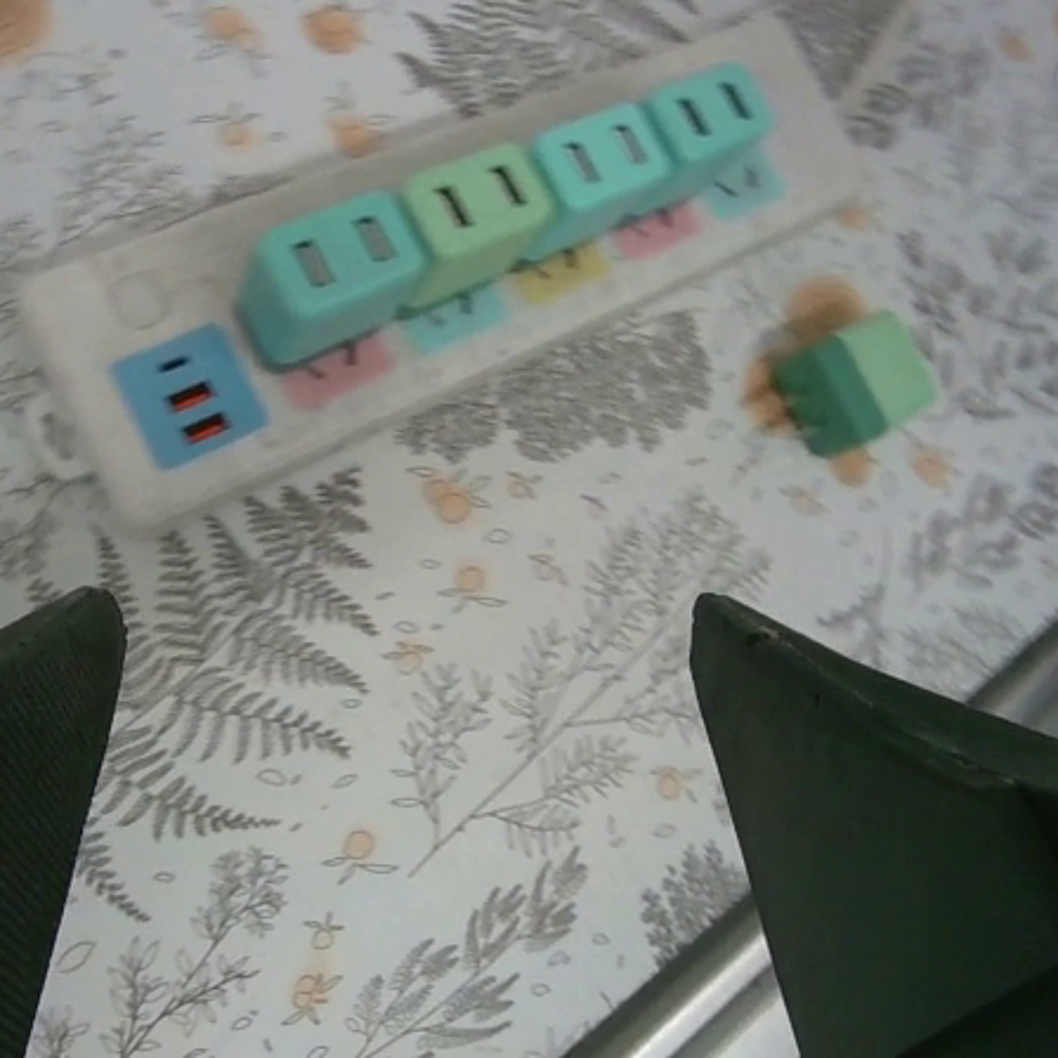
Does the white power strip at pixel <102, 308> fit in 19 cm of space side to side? yes
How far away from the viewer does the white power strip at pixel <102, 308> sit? 258 mm
